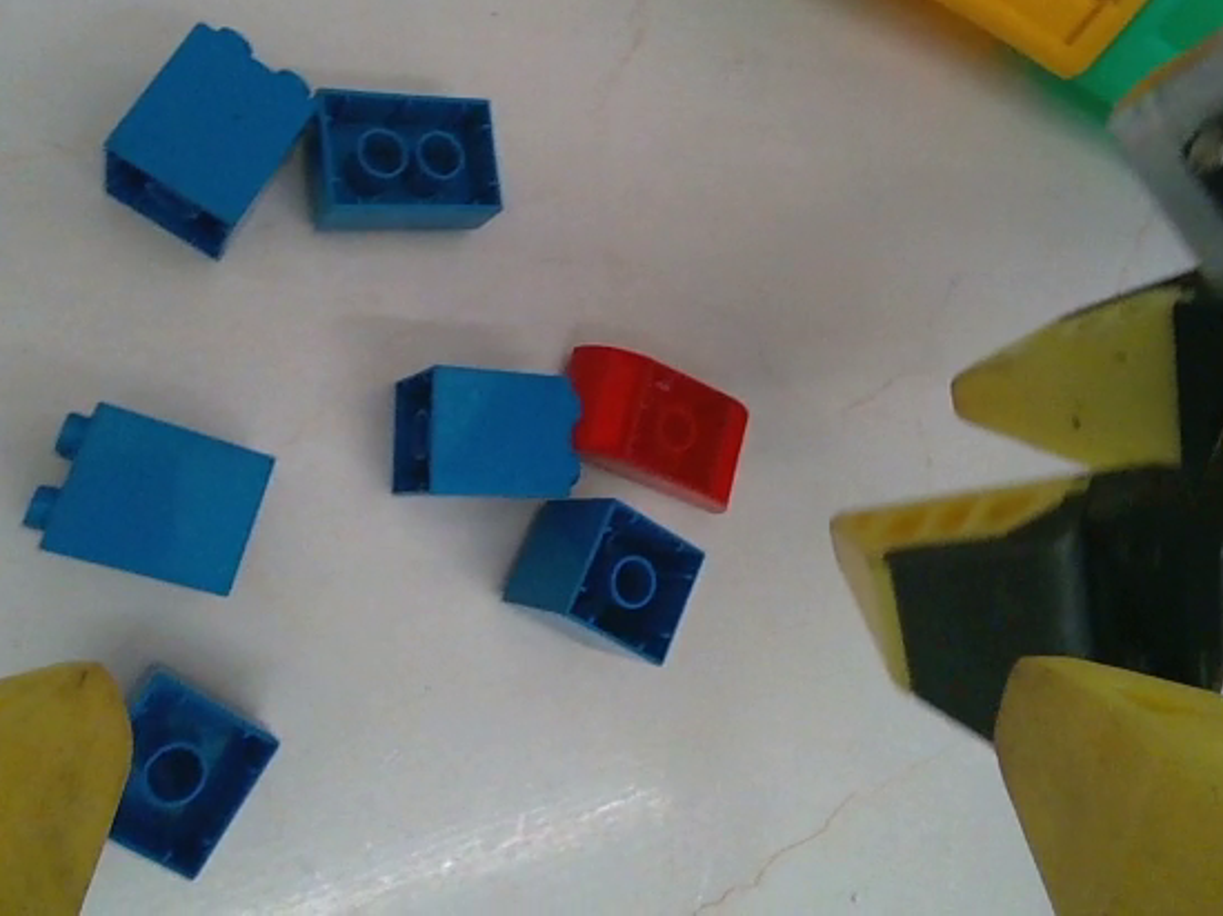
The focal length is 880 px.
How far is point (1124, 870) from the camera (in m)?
0.075
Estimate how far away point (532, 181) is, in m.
0.269
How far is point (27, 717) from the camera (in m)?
0.079
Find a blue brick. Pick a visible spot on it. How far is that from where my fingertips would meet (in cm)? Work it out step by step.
Where the fingertips would meet: at (560, 706), depth ~ 9.4 cm
Blue brick: at (161, 499), depth ~ 18.1 cm
Forward = object depth - fingertip depth = 18.1 - 9.4 = 8.7 cm
Right of the fingertips ~ -8.2 cm
Down from the fingertips ~ -1.0 cm
Total distance = sqrt(forward**2 + right**2 + down**2) = sqrt(8.7**2 + (-8.2)**2 + (-1.0)**2) = 12.0 cm
